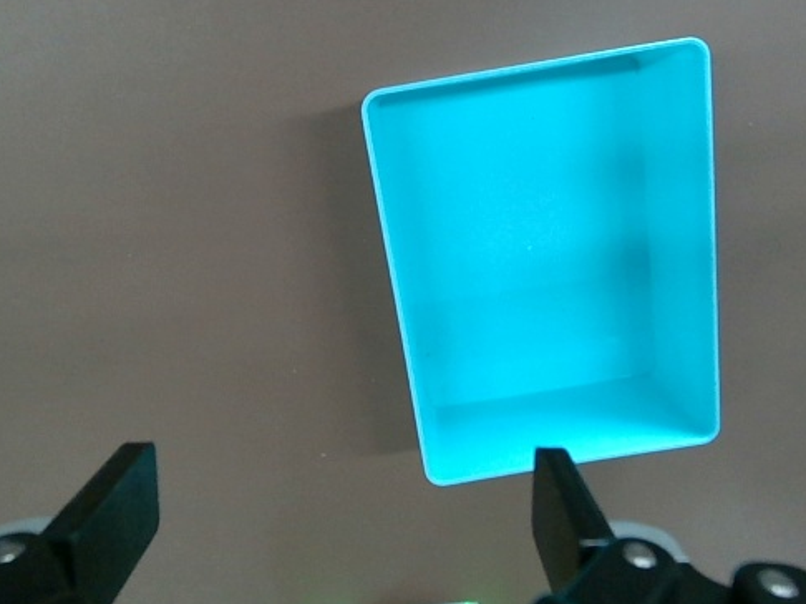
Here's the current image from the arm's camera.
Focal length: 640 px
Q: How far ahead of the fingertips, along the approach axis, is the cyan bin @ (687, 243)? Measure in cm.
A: 32.9
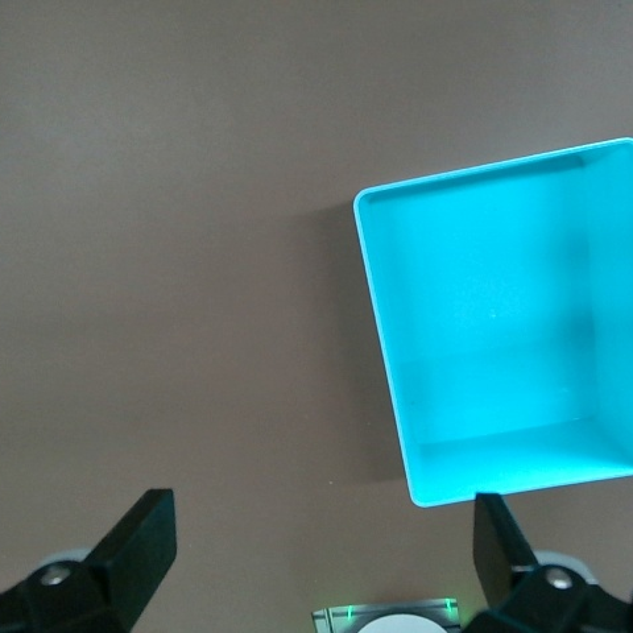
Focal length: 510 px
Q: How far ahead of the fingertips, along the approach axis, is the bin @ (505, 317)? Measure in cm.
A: 39.7
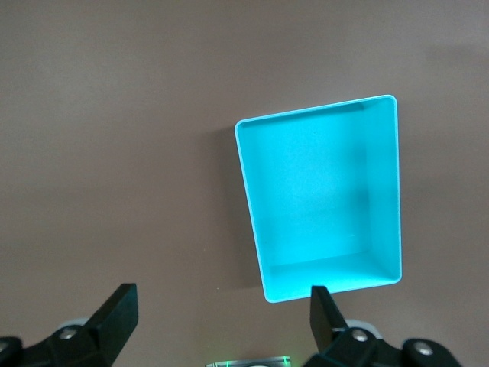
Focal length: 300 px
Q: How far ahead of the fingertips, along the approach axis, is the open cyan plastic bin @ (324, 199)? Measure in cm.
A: 40.7
